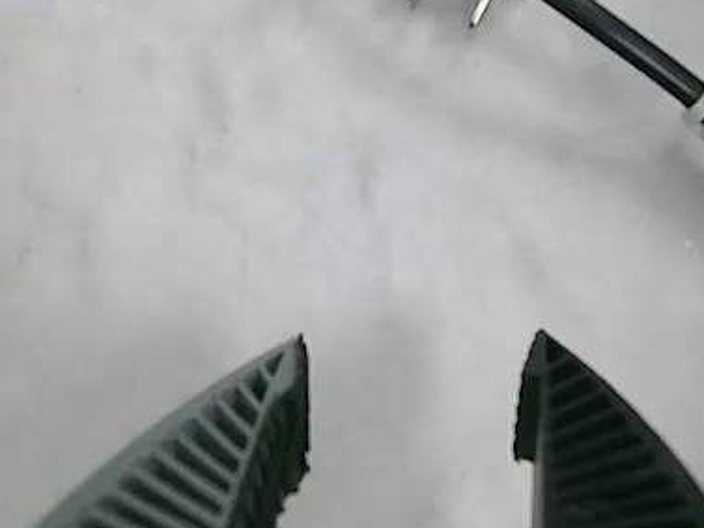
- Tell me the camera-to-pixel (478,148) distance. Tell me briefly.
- Pixel (478,148) lies at roughly 5.6 inches from the camera.
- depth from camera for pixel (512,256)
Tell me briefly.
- The camera is separated from pixel (512,256) by 5.5 inches.
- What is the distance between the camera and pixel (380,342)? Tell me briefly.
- The z-distance from the camera to pixel (380,342) is 5.5 inches.
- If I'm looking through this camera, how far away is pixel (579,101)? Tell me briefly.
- Pixel (579,101) lies at roughly 5.6 inches from the camera.
